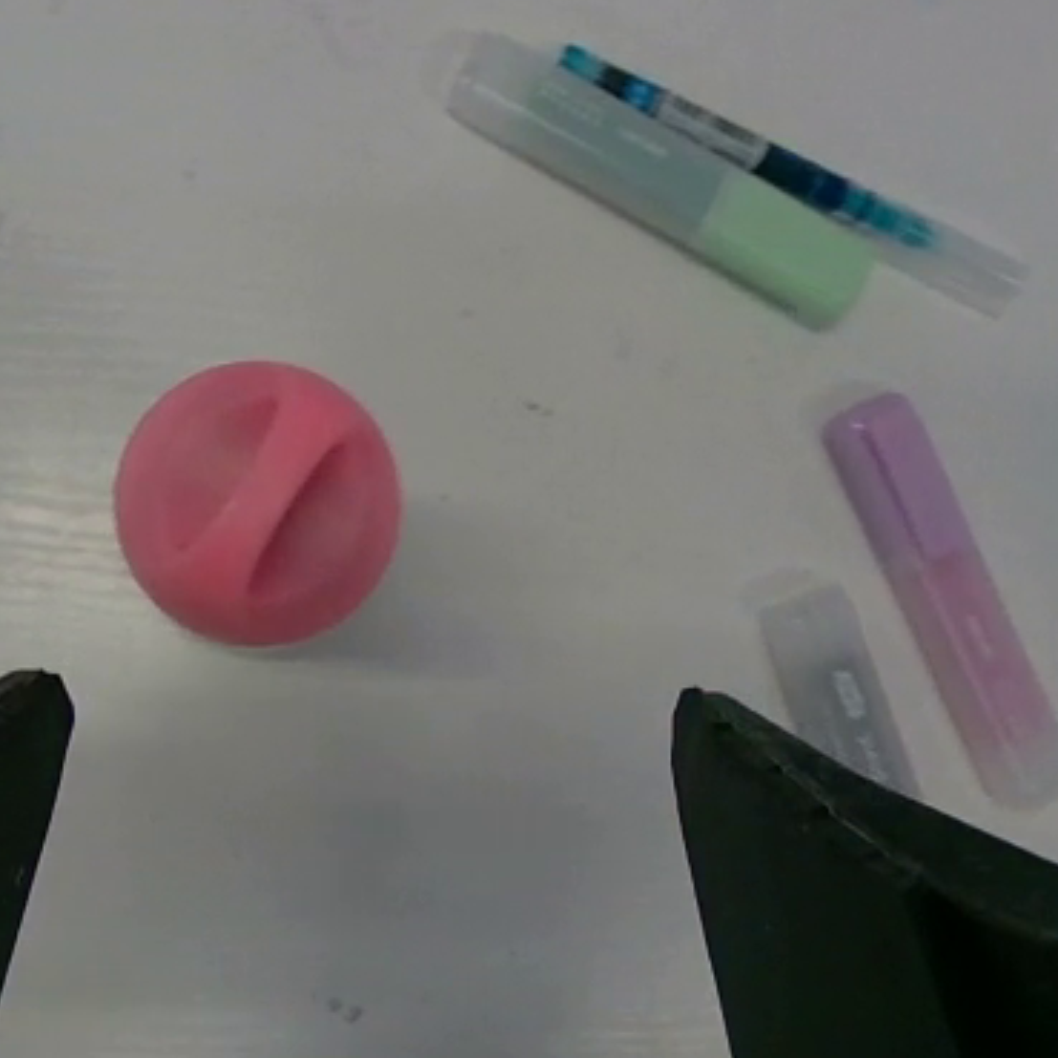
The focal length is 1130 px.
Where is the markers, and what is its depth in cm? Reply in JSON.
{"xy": [947, 597], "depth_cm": 30.7}
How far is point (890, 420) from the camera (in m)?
0.304
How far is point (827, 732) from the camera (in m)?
0.301
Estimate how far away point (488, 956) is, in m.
0.286
